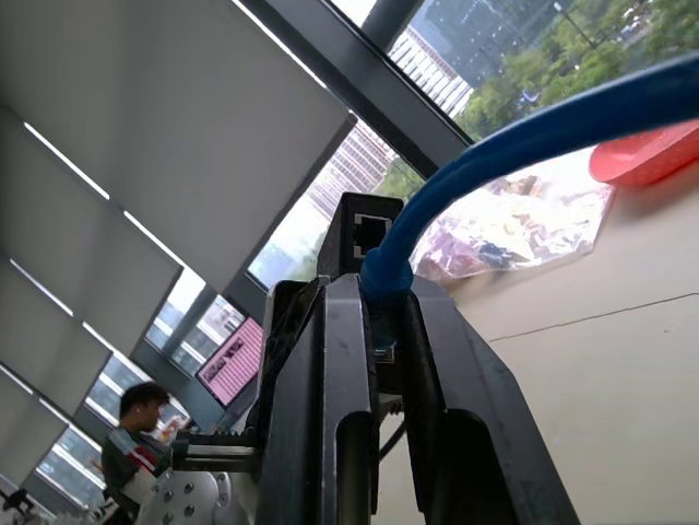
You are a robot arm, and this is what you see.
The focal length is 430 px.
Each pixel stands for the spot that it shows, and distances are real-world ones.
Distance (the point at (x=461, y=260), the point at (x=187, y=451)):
515 mm
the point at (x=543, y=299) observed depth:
454 mm
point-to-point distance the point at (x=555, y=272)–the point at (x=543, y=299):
38 mm
